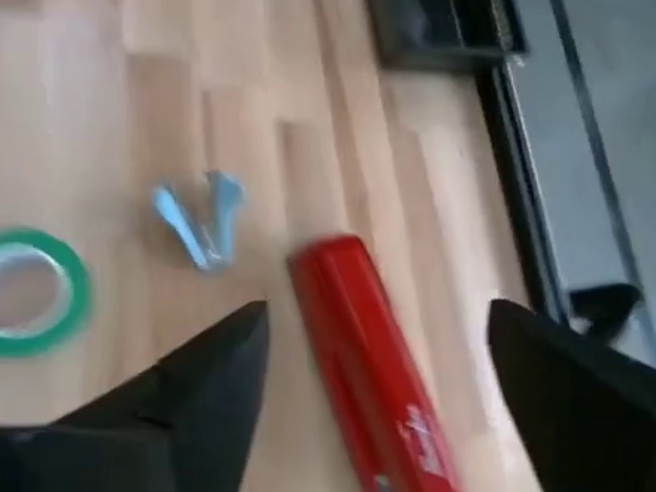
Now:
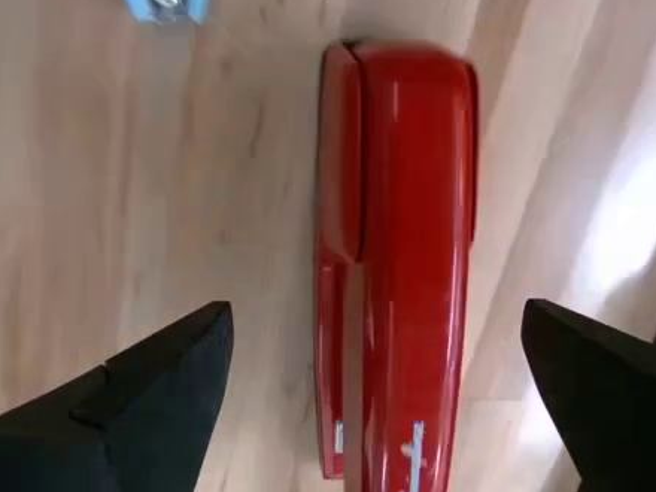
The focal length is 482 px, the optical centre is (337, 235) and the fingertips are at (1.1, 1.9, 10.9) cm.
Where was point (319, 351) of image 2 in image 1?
[345, 427]
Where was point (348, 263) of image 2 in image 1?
[340, 348]
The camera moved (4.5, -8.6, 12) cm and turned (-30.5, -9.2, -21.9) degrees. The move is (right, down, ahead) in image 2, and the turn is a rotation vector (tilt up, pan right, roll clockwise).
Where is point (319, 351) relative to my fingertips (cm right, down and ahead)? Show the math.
Match in image 1: (345, 427)
Lens distortion: small
With the camera's turn undone = (345, 427) rotated by (30.5, 9.2, 21.9) degrees = (399, 171)
Disparity in y = 171 - 351 = -180 px
Pixels from centre = 171 - 235 = -64 px
Depth = (focal length * move down - pixels from centre * move ahead) / disparity = (482 * (-8.6) - (-64) * 12) / (-180) = (-4145.2 - (-768)) / (-180) = -3377.2 / (-180) = 18.8 cm
Right of the camera = (x - centre x) * depth / focal length = (319 - 337) * 18.8 / 482 = -0.7 cm
Down from the camera = (y - centre y) * depth / focal length = (351 - 235) * 18.8 / 482 = 4.5 cm
From the fingertips = (right, down, depth) - fingertips = (-0.7, 4.5, 18.8) - (1.1, 1.9, 10.9) = (-1.8, 2.6, 7.9) cm
Between the fingers? no
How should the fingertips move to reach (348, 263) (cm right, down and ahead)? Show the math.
Match in image 1: (340, 348)
Lens distortion: small
With the camera's turn undone = (340, 348) rotated by (30.5, 9.2, 21.9) degrees = (426, 99)
Disparity in y = 99 - 263 = -164 px
Pixels from centre = 99 - 235 = -136 px
Depth = (focal length * move down - pixels from centre * move ahead) / disparity = (482 * (-8.6) - (-136) * 12) / (-164) = (-4145.2 - (-1632)) / (-164) = -2513.2 / (-164) = 15.3 cm
Right of the camera = (x - centre x) * depth / focal length = (348 - 337) * 15.3 / 482 = 0.3 cm
Down from the camera = (y - centre y) * depth / focal length = (263 - 235) * 15.3 / 482 = 0.9 cm
From the fingertips = (right, down, depth) - fingertips = (0.3, 0.9, 15.3) - (1.1, 1.9, 10.9) = (-0.8, -1.0, 4.4) cm
Between the fingers? no
